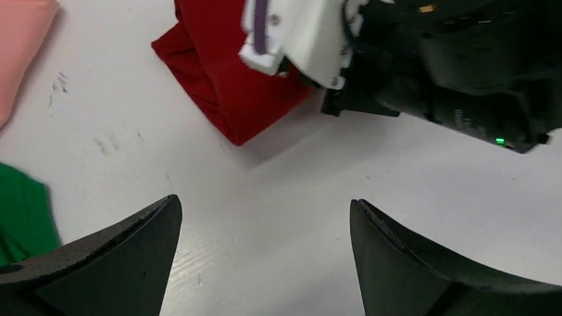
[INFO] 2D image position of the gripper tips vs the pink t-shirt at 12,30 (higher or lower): lower
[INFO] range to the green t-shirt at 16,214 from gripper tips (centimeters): 30
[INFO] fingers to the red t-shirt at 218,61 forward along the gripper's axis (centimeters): 21
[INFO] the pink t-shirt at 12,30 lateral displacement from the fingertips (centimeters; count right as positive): -27
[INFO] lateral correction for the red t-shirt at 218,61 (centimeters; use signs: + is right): -5
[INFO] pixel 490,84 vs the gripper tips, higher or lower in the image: higher
